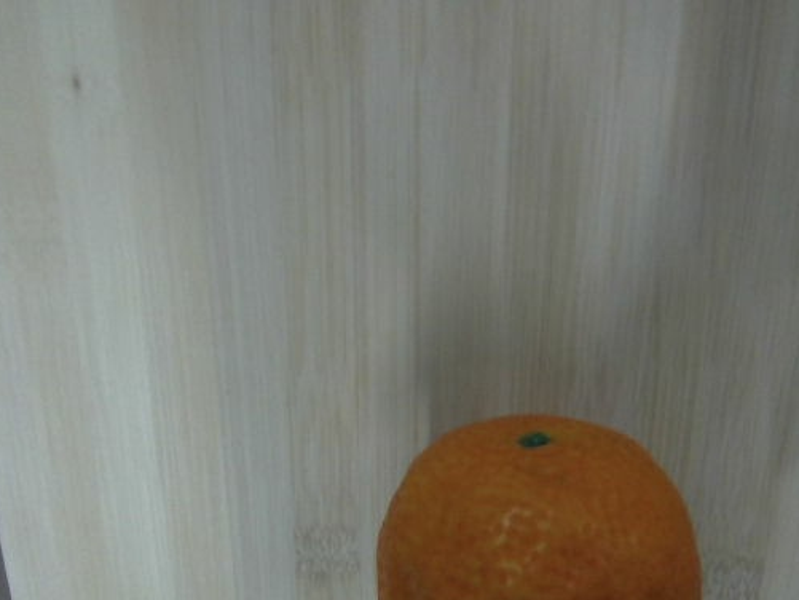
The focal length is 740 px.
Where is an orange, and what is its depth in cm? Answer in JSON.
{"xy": [539, 565], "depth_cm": 12.9}
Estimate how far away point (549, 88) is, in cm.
15.1
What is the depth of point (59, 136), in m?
0.160
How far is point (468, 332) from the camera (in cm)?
16.9
